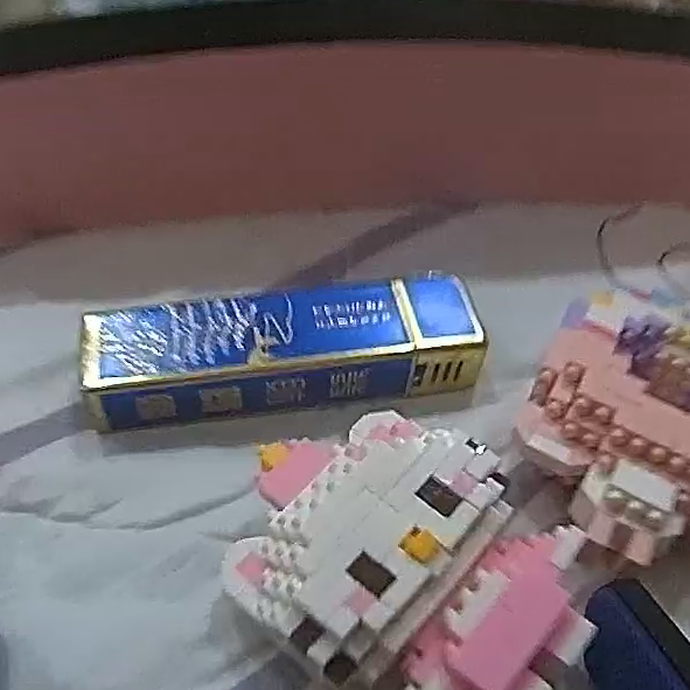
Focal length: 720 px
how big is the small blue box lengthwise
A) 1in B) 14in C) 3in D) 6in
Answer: C) 3in
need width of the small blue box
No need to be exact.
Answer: 1in.
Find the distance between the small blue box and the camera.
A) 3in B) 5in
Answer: B) 5in
